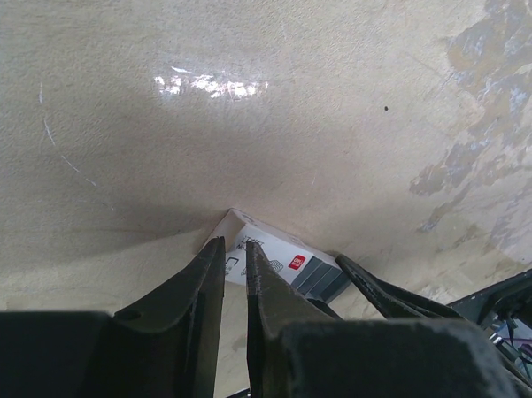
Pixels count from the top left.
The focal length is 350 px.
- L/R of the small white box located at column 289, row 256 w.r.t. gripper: right
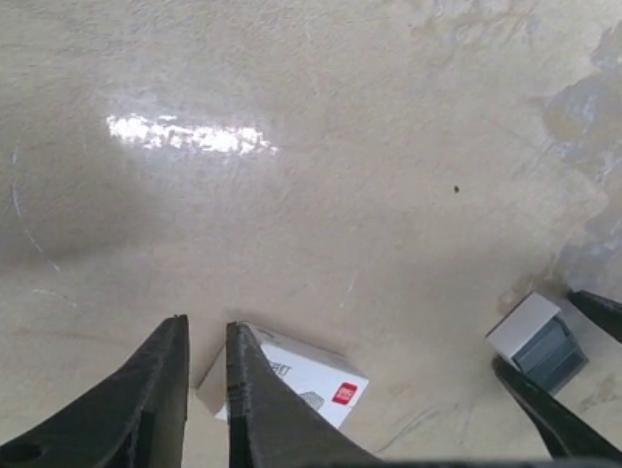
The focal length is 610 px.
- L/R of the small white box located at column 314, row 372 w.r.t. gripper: right
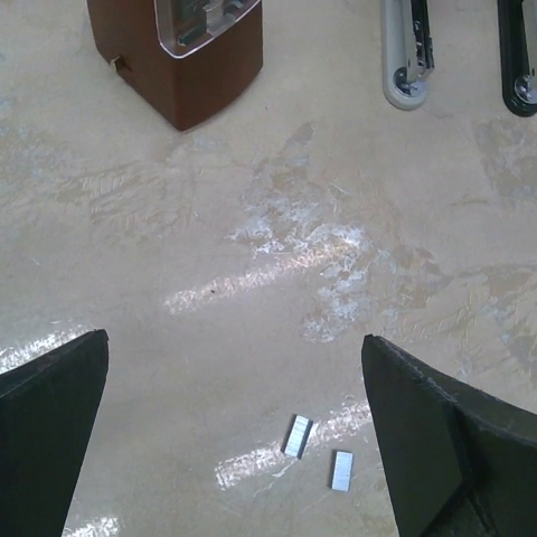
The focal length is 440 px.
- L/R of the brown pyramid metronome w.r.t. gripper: left
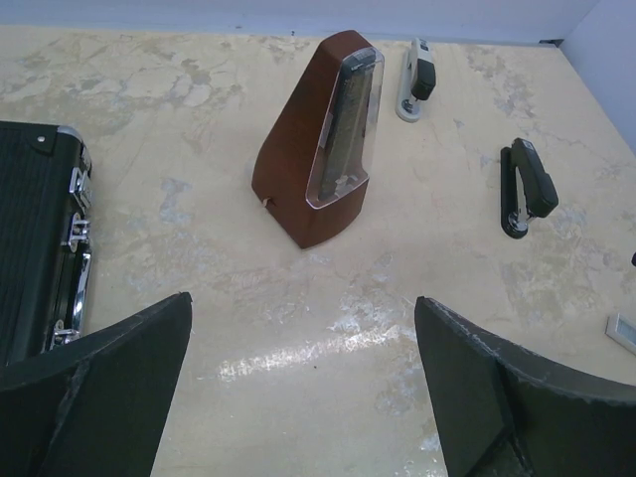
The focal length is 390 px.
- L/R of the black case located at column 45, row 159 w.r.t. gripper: left
